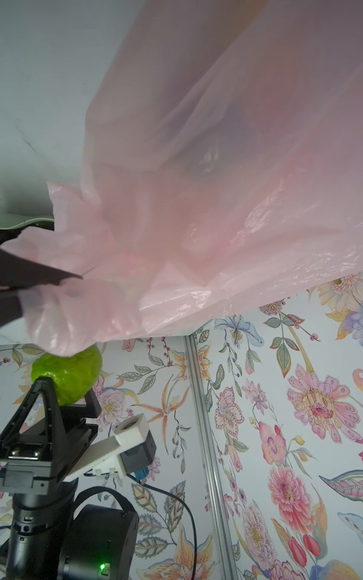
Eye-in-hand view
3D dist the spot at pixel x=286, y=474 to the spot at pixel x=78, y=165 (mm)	732
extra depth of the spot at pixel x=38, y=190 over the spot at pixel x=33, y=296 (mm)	161
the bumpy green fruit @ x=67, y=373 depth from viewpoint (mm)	240
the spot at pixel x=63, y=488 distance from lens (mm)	229
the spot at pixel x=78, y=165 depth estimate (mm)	212
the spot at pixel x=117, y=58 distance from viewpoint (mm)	150
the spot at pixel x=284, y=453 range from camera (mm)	506
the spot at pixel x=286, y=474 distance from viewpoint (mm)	498
